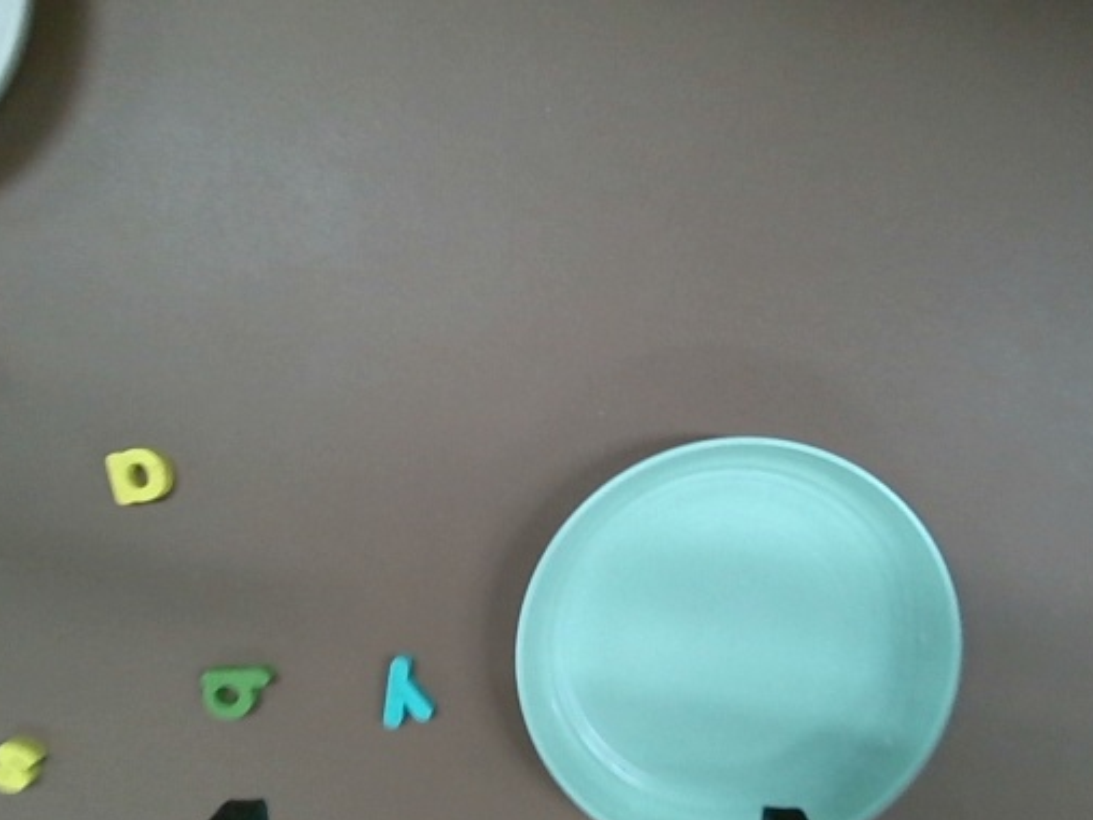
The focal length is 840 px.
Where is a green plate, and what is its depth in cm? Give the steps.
Position in the image: (736, 648)
Edge pixels: (524, 709), (954, 588)
Span in pixels = √((954 - 524)² + (709 - 588)²) = 447 px
Physical span ≈ 19.7 cm
Distance from the camera = focal length × physical span / span in pixels = 840 × 19.7 / 447 = 37.0 cm
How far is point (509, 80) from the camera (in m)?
0.35
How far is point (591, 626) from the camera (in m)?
0.39
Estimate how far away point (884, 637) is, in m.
0.38
